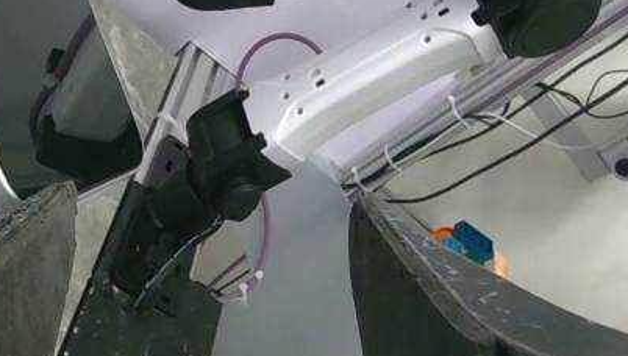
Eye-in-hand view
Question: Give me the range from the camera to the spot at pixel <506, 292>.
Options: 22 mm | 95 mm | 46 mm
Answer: 95 mm

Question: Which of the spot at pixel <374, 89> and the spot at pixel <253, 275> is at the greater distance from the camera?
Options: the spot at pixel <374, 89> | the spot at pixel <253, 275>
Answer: the spot at pixel <253, 275>

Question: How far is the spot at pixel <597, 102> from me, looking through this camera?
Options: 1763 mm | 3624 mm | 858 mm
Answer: 858 mm

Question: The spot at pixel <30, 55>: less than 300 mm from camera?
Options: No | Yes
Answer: Yes

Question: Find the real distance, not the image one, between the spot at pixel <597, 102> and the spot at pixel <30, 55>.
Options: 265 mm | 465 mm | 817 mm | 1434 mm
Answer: 817 mm

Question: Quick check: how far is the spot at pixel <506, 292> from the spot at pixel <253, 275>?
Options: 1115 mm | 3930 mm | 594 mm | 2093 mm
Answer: 594 mm

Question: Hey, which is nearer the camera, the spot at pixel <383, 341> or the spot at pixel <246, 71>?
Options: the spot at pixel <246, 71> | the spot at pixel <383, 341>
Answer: the spot at pixel <383, 341>

